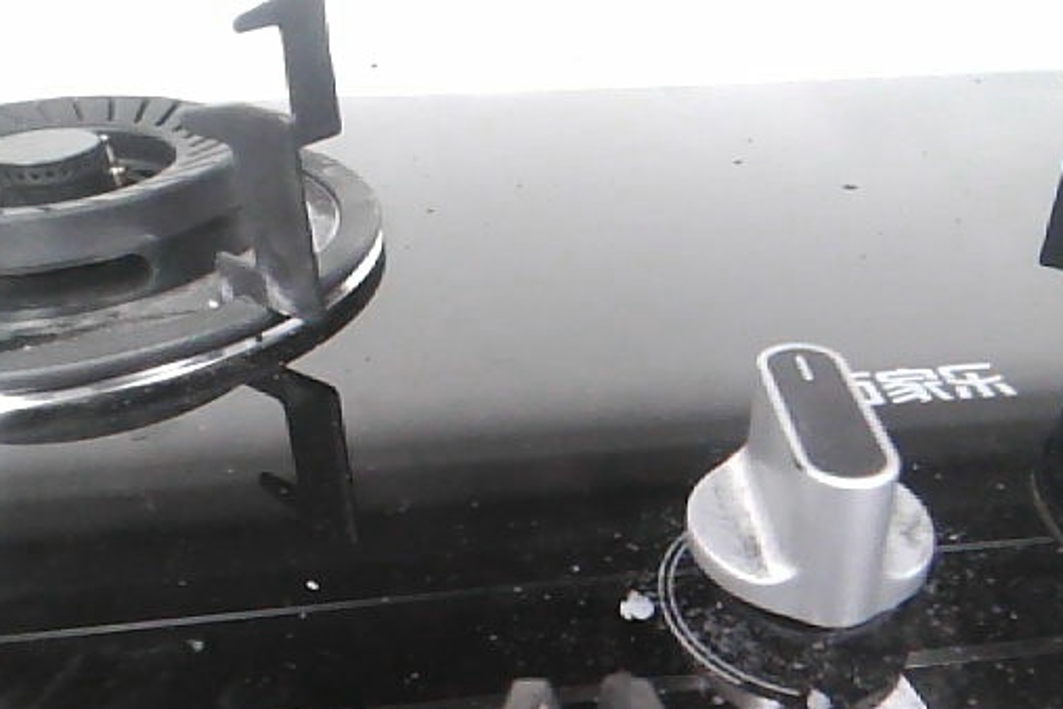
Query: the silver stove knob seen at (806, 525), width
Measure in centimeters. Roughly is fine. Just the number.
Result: 4
